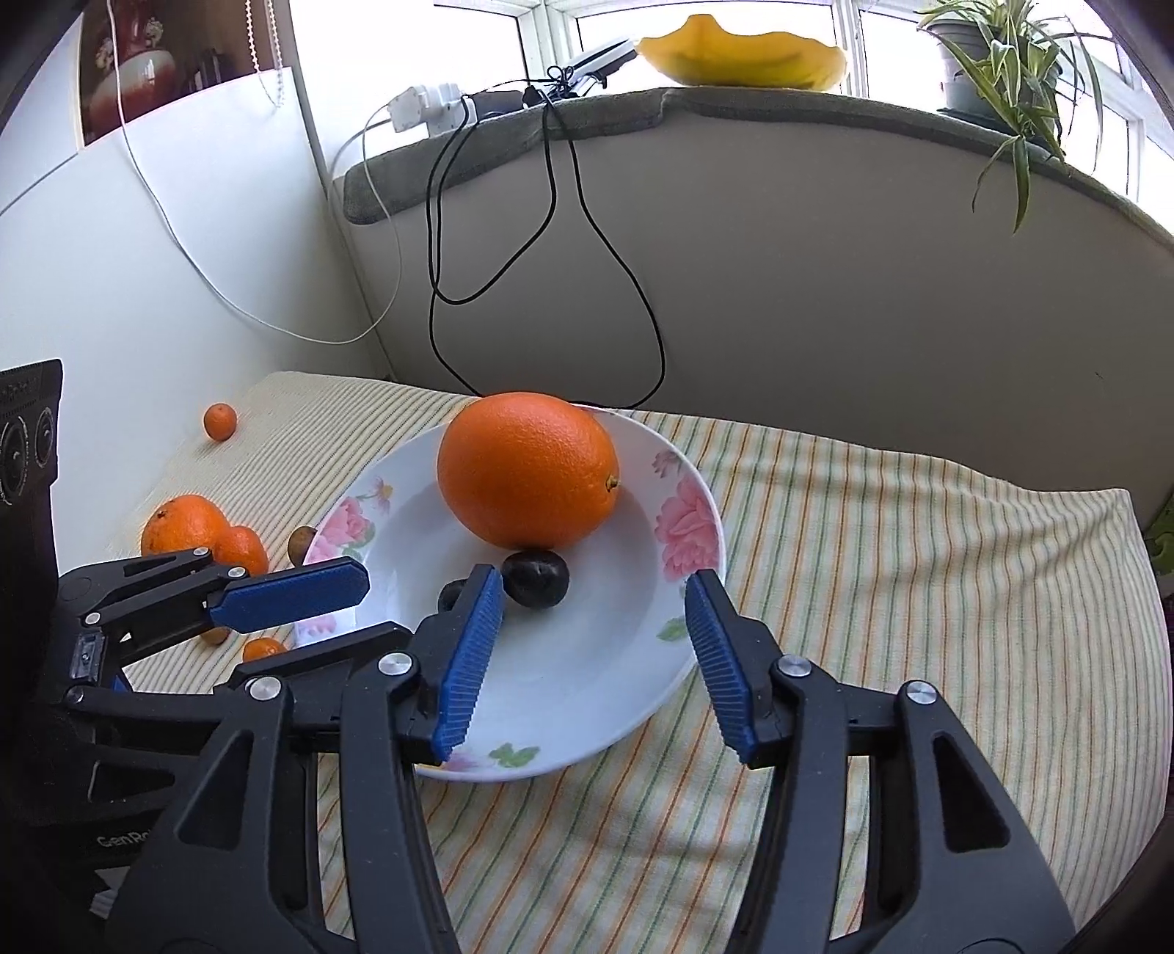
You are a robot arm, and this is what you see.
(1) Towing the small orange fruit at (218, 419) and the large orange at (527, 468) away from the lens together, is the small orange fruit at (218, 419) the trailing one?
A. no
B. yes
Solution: A
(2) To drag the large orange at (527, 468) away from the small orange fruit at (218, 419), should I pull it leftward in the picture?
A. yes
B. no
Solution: B
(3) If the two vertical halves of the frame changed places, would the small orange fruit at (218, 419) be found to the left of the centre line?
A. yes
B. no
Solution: B
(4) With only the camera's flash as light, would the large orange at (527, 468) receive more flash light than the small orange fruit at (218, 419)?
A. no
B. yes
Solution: B
